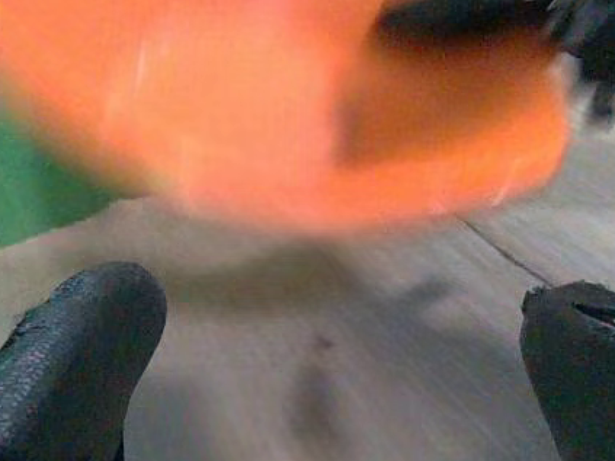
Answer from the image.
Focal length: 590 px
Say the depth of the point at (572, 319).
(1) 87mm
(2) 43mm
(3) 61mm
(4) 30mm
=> (1) 87mm
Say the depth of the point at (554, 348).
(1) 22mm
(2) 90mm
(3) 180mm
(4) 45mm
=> (2) 90mm
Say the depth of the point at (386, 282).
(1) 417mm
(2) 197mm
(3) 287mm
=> (3) 287mm
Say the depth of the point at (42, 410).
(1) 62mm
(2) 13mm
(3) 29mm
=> (1) 62mm
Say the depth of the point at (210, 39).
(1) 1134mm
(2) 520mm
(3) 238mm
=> (3) 238mm
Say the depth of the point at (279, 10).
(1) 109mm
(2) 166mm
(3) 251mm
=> (3) 251mm
